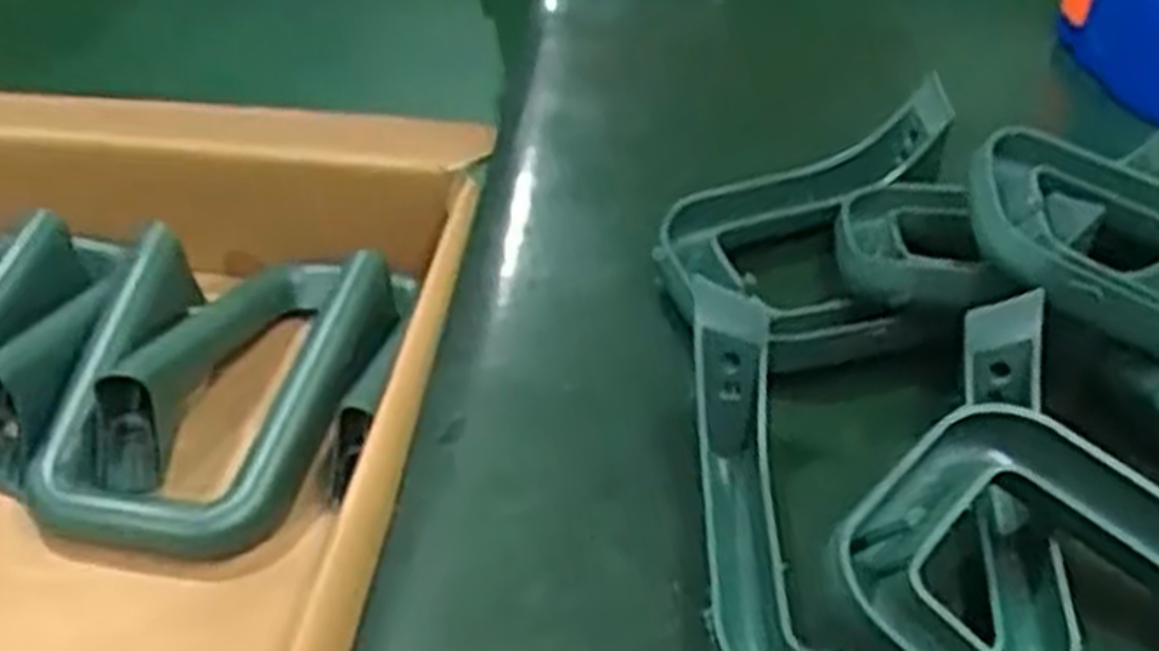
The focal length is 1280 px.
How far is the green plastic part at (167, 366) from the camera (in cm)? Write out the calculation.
Endpoints: (359, 250), (185, 561)
Physical span ≈ 15.6 cm
Span in the image = √((359 - 185)² + (561 - 250)²) = 356 px
Depth = focal length · physical span / span in the image = 1280 · 15.6 / 356 = 56.1 cm
